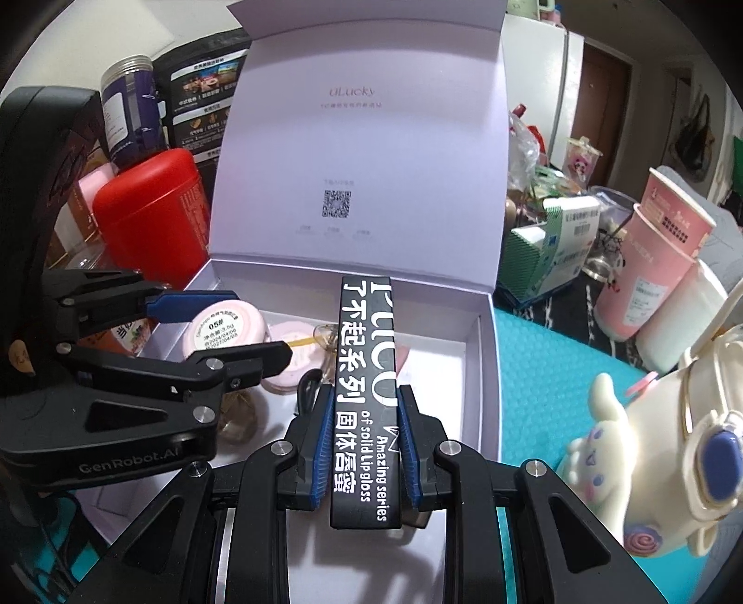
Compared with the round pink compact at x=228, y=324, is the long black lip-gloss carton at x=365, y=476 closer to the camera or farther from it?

closer

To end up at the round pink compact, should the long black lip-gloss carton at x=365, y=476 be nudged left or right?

left

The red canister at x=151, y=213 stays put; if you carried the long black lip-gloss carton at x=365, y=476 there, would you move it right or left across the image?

left

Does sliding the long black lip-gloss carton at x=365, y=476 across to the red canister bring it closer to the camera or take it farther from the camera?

farther

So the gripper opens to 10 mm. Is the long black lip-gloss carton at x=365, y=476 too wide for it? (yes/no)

yes

